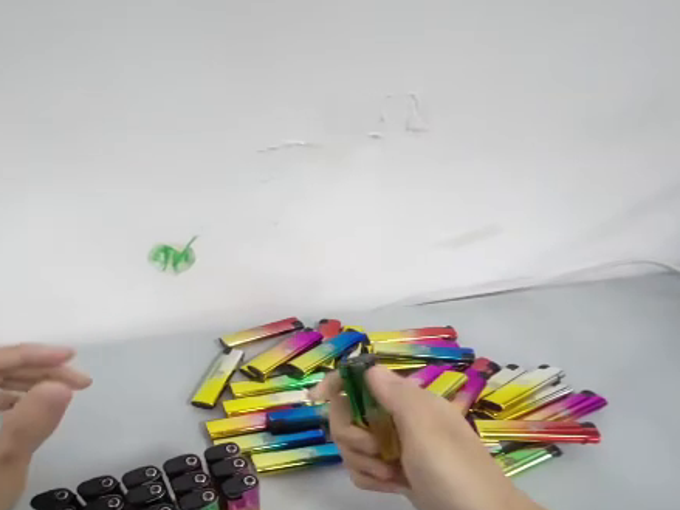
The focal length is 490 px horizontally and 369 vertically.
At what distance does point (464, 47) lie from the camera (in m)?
0.401

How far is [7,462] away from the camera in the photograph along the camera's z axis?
0.508 feet

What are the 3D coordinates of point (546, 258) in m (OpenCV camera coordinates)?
(0.196, 0.012, 0.546)

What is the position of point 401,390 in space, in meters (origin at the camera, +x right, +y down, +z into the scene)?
(0.030, 0.083, 0.229)

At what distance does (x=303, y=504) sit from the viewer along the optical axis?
11.04 inches

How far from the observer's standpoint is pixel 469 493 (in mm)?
205

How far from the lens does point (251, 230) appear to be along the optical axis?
41.8cm

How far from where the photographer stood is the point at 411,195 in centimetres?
44.6

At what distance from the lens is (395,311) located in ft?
1.820

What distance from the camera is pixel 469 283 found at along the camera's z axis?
0.537 metres

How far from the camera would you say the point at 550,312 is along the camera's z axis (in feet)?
1.859
